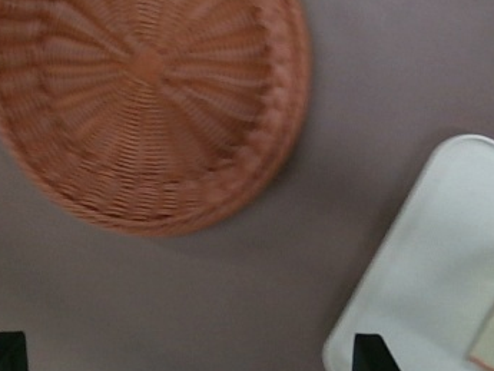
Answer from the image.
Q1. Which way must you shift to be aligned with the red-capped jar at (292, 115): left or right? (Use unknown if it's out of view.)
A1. unknown

